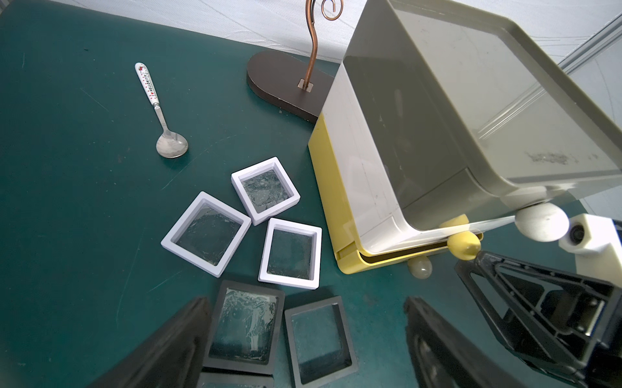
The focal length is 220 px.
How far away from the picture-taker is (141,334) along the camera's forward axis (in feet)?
0.666

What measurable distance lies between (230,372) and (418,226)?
8.27 inches

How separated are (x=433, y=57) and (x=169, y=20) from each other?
1.516ft

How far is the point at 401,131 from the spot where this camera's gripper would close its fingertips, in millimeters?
137

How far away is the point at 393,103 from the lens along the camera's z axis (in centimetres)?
17.5

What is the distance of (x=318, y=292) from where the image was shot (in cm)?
26.4

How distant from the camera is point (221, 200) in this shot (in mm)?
280

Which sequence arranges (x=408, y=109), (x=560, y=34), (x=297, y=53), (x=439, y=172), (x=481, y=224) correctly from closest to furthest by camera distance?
(x=439, y=172)
(x=408, y=109)
(x=481, y=224)
(x=297, y=53)
(x=560, y=34)

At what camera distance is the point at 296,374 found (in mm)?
208

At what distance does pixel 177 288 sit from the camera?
8.91 inches

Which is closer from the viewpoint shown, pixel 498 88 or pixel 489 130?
pixel 489 130

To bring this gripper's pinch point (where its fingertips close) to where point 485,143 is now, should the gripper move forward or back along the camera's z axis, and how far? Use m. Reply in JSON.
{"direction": "forward", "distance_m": 0.037}

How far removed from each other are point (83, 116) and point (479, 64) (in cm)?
44.7

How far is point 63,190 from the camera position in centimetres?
23.5

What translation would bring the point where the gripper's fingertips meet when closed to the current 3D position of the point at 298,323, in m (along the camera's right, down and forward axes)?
(-0.010, 0.090, 0.146)

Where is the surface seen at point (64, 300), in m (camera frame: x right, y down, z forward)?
(-0.222, 0.096, 0.198)

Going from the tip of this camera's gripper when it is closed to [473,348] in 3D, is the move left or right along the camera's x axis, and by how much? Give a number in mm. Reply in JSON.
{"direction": "right", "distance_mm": 51}

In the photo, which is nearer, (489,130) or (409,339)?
(409,339)

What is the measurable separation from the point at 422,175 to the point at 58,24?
0.543 metres

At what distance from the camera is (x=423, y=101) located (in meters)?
0.148

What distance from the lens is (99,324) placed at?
198mm

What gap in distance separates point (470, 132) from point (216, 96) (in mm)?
348

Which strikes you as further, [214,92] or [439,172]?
[214,92]

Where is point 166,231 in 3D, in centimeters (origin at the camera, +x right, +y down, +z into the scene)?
(-16.1, 4.6, 24.7)

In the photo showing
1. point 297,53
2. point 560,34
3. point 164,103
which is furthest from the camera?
point 560,34

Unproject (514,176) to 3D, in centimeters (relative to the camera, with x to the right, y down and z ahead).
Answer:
(11.6, -0.7, 12.2)

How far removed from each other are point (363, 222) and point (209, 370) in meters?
0.193
